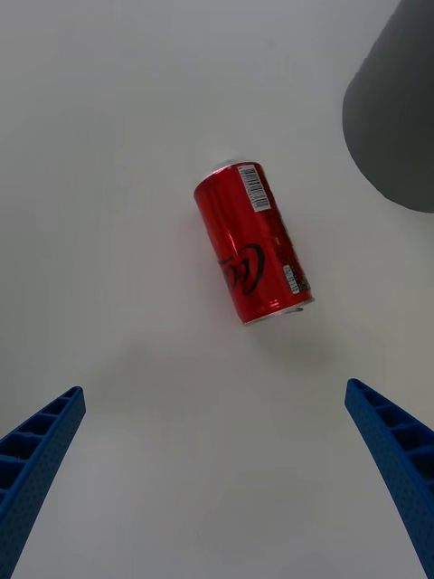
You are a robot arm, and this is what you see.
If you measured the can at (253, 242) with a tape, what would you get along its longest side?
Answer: About 10.1 centimetres, I think.
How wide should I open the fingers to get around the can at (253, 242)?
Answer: Close to 4.9 centimetres.
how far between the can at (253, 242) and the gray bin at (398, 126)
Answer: Around 14.1 centimetres.
